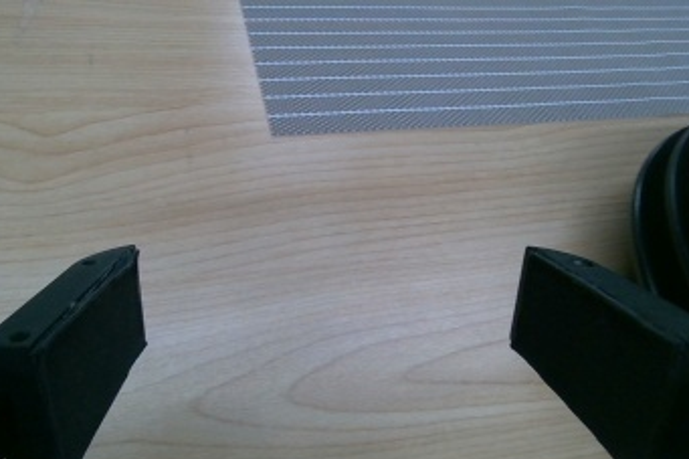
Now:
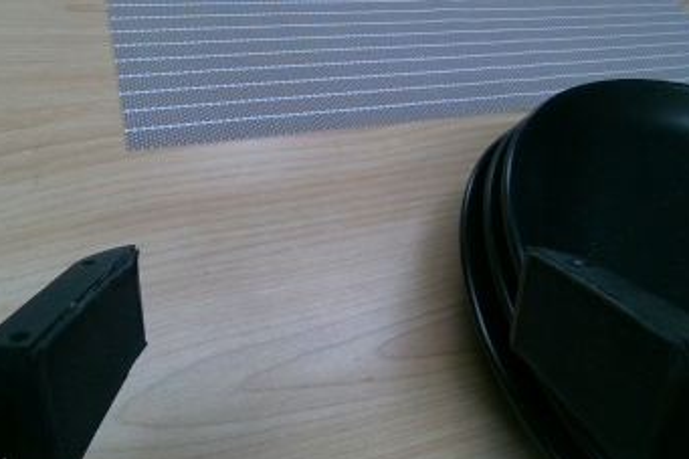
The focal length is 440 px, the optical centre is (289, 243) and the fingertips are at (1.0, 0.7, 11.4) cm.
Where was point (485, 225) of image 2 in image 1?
[671, 228]
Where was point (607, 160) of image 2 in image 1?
out of view
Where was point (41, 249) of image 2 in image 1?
[200, 227]
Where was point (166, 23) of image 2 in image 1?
[297, 13]
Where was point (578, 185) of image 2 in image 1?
out of view
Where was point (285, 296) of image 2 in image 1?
[439, 290]
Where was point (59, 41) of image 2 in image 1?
[198, 27]
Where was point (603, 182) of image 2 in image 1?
out of view
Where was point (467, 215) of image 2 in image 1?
[639, 217]
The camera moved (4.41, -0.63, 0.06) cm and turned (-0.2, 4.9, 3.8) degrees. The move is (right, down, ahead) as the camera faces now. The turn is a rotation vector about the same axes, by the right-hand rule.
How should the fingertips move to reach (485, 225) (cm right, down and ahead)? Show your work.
Same point in image 1: (671, 228)
Lens distortion: small
Without the rotation = (671, 228) rotated by (0.2, -4.9, -3.8) degrees = (608, 205)
Parallax in x = 608 − 485 = 123 px
Pixels from centre = 608 − 289 = 319 px
Depth = (focal length × move right − pixels from centre × move ahead) ÷ parallax = (440 × 4.41 − 319 × 0.06) ÷ 123 = (1940.4 − 19.14) ÷ 123 = 1921.26 ÷ 123 = 15.6 cm
Right of the camera = (x − centre x) × depth ÷ focal length = (485 − 289) × 15.6 ÷ 440 = 6.9 cm
Down from the camera = (y − centre y) × depth ÷ focal length = (225 − 243) × 15.6 ÷ 440 = -0.6 cm
Offset = (right, down, depth) − fingertips = (6.9, -0.6, 15.6) − (1.0, 0.7, 11.4) = (5.9, -1.3, 4.2) cm
Would closing now pinch that exact spot? no
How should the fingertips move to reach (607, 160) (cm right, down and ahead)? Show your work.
Same point in image 1: out of view, so can't triangulate
Depth by eye ≈ 19.5 cm
Right of the camera ≈ 14.3 cm
Down from the camera ≈ -3.7 cm
Offset = (right, down, depth) − fingertips = (14.3, -3.7, 19.5) − (1.0, 0.7, 11.4) = (13.3, -4.4, 8.1) cm
Would closing now pinch that exact spot? no
